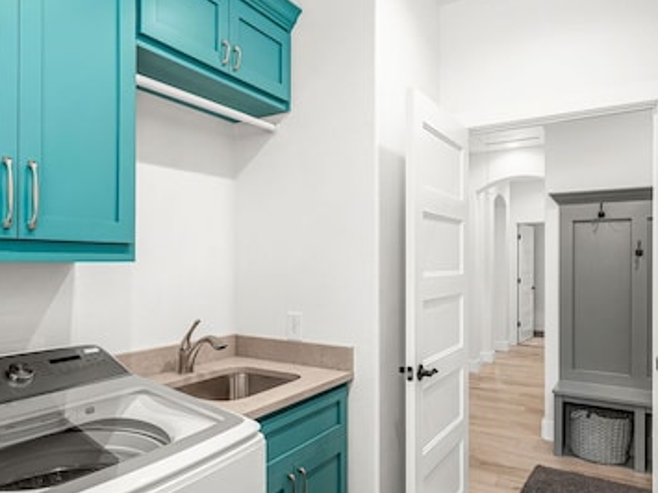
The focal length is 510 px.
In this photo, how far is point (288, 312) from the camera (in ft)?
7.64

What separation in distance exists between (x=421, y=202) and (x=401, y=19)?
0.89 metres

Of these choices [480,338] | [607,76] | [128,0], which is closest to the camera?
[128,0]

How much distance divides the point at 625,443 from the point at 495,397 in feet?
5.47

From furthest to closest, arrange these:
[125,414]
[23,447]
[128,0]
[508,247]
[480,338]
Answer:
1. [508,247]
2. [480,338]
3. [128,0]
4. [125,414]
5. [23,447]

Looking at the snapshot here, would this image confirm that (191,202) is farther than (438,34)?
No

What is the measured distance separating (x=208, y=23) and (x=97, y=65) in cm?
56

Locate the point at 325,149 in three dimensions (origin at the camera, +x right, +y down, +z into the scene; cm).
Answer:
(-3, -42, 226)

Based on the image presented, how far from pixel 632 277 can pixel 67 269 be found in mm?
3944

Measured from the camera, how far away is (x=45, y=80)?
4.24 feet

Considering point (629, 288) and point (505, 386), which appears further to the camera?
point (505, 386)

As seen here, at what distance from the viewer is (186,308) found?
220cm

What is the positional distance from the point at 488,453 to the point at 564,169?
2195mm

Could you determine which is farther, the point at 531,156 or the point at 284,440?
the point at 531,156

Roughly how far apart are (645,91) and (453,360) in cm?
142

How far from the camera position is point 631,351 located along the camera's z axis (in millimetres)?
4060

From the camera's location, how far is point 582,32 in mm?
2574

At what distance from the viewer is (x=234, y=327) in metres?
2.47

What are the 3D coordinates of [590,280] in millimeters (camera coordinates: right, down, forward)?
(1964, 279, 4235)

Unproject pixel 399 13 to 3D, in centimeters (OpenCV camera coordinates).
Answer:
(29, -102, 237)

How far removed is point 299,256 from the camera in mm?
2308

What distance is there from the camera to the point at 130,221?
5.04 ft

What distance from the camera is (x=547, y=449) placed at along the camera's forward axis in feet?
13.0
